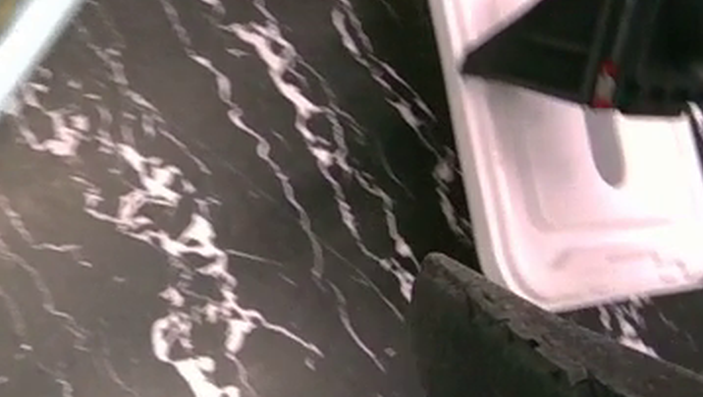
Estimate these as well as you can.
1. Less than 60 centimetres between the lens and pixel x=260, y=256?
yes
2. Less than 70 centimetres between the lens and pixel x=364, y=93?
yes
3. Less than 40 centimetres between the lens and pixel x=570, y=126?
no
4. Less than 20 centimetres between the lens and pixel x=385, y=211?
no
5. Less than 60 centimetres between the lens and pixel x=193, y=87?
yes
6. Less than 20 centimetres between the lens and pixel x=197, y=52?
no
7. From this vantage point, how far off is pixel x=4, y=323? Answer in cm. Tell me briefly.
36.6 centimetres or so.
